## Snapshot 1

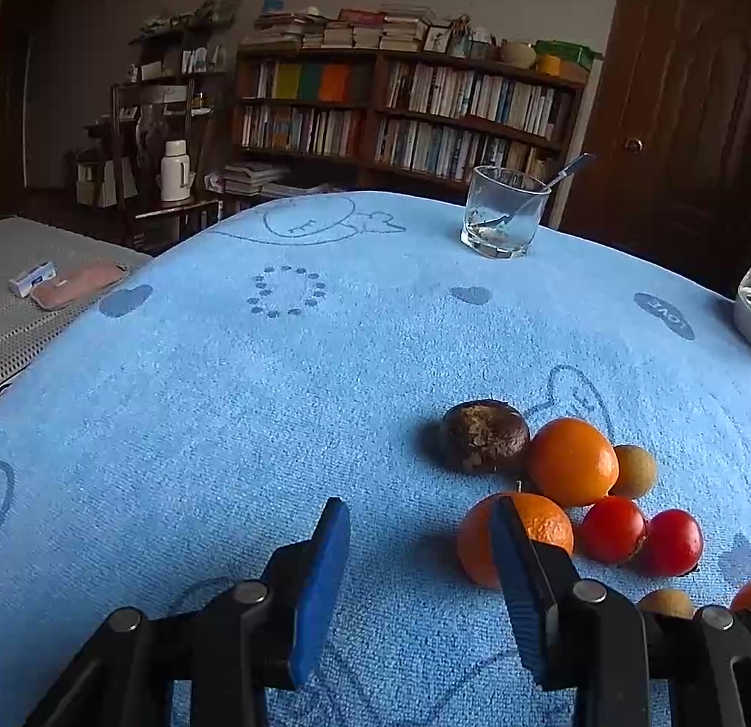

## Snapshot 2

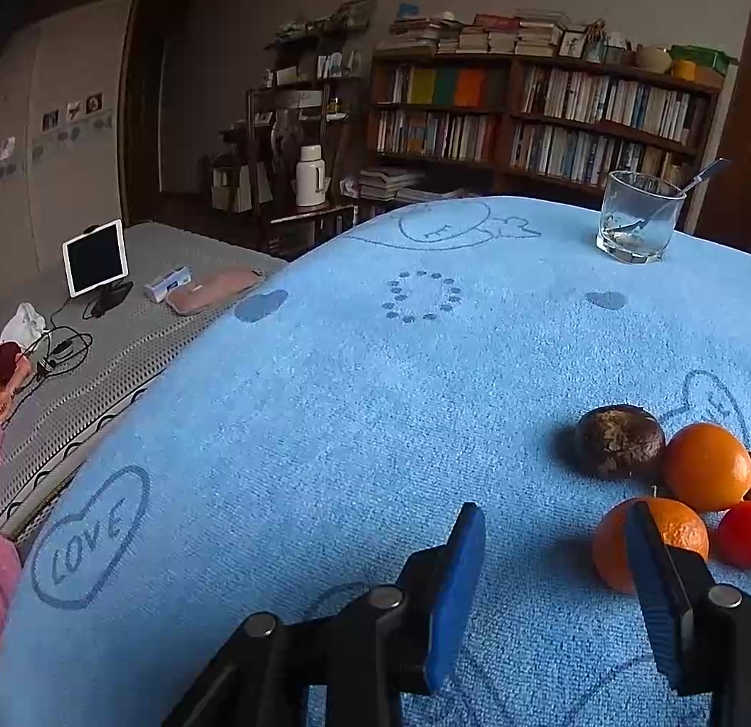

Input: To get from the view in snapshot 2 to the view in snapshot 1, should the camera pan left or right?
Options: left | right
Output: right
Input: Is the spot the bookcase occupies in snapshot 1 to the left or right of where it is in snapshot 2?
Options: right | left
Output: left
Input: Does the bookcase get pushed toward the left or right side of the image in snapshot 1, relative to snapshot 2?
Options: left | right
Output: left
